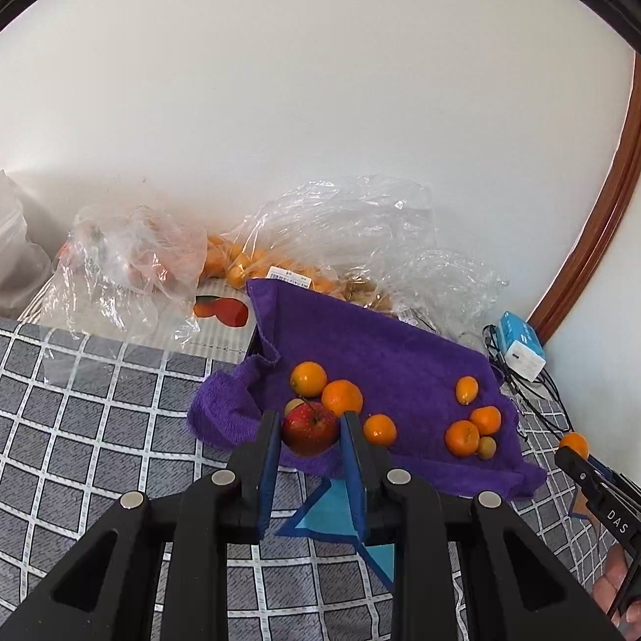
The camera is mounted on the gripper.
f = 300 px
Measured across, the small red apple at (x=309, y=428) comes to 2 centimetres.
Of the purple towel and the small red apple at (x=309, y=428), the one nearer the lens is the small red apple.
